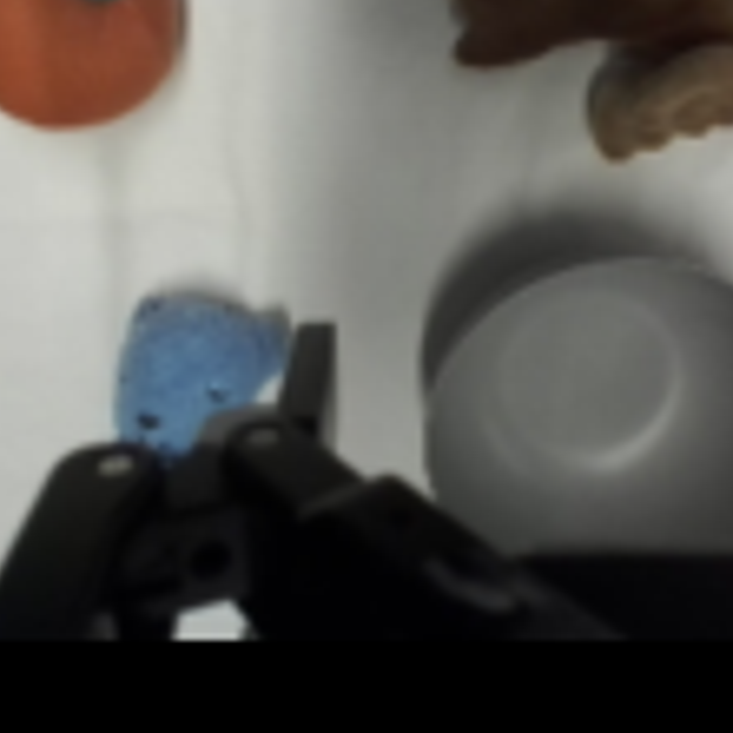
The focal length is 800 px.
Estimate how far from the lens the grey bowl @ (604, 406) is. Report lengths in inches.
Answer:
16.7 inches
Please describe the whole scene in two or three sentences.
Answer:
A black gripper reaches in from the bottom of the view towards a blue object with dark specks, which rests on a white surface. A grey bowl lies to the right, and part of a rounded orange object is visible at the upper left. Brown objects are partly visible at the upper right.
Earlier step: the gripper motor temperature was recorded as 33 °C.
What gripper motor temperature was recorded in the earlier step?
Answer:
The recorded gripper motor temperature was 33 °C.
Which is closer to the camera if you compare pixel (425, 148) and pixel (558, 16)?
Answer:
Pixel (558, 16)
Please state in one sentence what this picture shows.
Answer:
The picture shows a black robotic gripper at a speckled blue object on a white surface, with a grey bowl and other objects nearby.
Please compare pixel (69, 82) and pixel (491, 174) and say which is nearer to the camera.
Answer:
Pixel (69, 82)
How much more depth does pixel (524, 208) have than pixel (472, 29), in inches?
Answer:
2.9 inches
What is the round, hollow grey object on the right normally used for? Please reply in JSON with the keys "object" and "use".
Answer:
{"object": "bowl", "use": "holding food or other items"}
